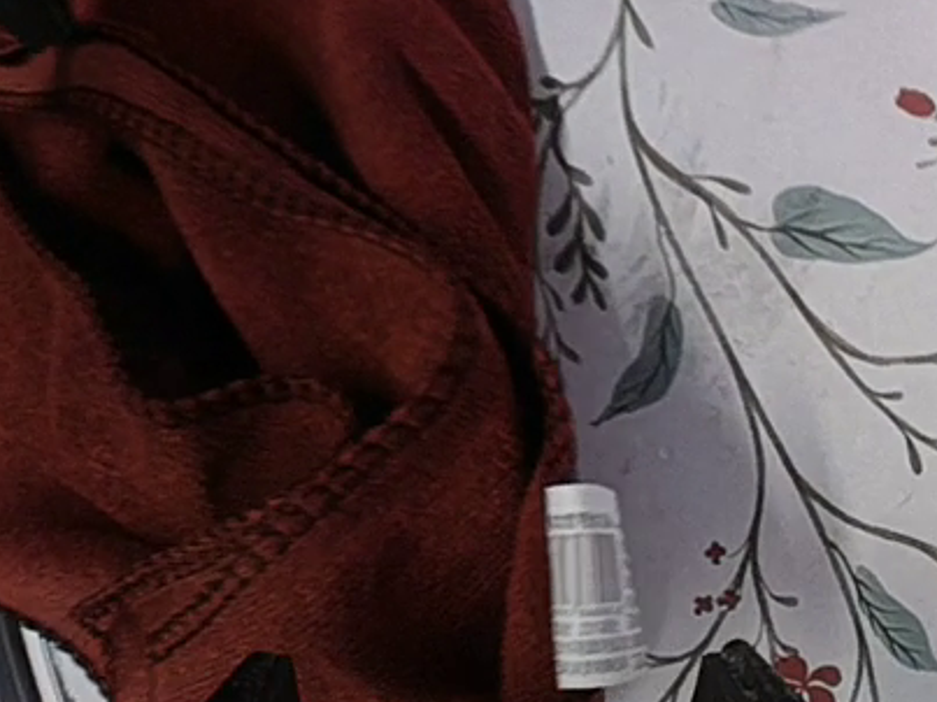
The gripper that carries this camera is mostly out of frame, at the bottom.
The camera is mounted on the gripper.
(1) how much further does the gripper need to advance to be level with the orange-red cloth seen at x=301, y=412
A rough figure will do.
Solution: 4 cm
